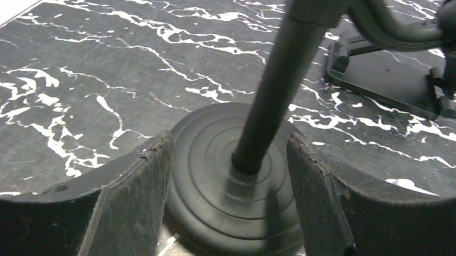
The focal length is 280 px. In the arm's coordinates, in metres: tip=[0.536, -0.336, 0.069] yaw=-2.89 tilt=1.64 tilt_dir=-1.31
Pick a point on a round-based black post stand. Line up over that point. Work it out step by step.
Round-based black post stand: pixel (230, 214)
Going straight down, the gripper lands at: (220, 165)
Offset right in the image ≈ 0.007 m
Offset up in the image ≈ -0.028 m
Image right, in the arm's axes = (cos(yaw), sin(yaw)) = (cos(-2.89), sin(-2.89)) = (-0.969, -0.249)
Image up, in the arm's axes = (-sin(yaw), cos(yaw)) = (0.249, -0.969)
Move = offset right × image right + offset up × image up = 0.007 × (-0.969, -0.249) + (-0.028) × (0.249, -0.969) = (-0.014, 0.025) m
New position = tip + move = (0.536, -0.336) + (-0.014, 0.025) = (0.522, -0.311) m
Distance to move = √((-0.014)² + 0.025²) = 0.029 m
Lined up before the move (within 0.02 m)? 0.029 ≥ 0.02, so no
